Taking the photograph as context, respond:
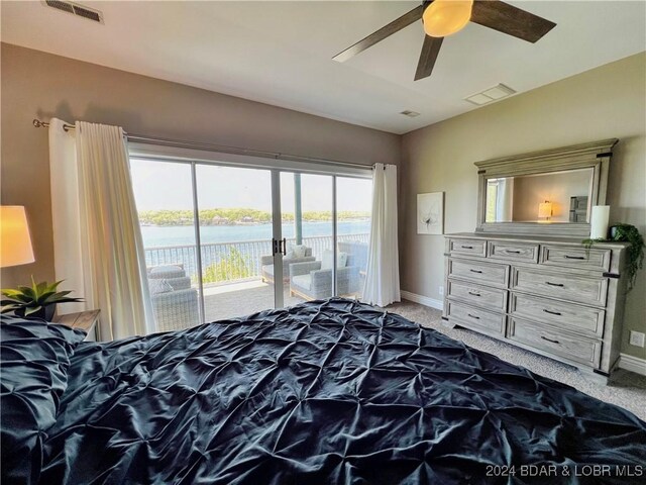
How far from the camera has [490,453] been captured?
80cm

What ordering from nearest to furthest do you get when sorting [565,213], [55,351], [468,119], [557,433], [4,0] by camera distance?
[557,433], [55,351], [4,0], [565,213], [468,119]

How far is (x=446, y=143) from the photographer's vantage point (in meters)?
3.78

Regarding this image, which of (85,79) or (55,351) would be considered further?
(85,79)

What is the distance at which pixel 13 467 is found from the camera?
68 cm

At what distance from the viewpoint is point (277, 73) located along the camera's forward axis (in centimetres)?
252

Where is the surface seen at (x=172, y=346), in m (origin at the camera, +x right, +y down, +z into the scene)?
(-0.87, 0.59, 1.51)

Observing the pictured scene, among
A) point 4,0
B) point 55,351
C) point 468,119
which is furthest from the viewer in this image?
point 468,119

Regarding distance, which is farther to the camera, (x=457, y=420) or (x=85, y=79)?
(x=85, y=79)

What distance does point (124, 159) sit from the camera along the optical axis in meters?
2.37

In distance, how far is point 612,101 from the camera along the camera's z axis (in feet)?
7.84

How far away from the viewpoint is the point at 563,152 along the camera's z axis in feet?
8.65

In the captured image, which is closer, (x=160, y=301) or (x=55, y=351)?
(x=55, y=351)

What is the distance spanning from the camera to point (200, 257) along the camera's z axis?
2977mm

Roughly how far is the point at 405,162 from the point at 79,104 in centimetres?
408

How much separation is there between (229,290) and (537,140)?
12.9ft

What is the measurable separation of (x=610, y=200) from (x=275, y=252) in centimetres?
346

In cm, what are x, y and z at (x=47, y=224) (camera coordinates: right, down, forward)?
(-232, -15, 223)

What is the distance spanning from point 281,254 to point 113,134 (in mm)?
2042

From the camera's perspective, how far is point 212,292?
317 cm

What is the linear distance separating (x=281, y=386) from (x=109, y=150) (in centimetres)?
248

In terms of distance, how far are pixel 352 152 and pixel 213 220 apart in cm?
221

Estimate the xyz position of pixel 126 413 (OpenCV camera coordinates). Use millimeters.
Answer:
(-720, 628, 969)
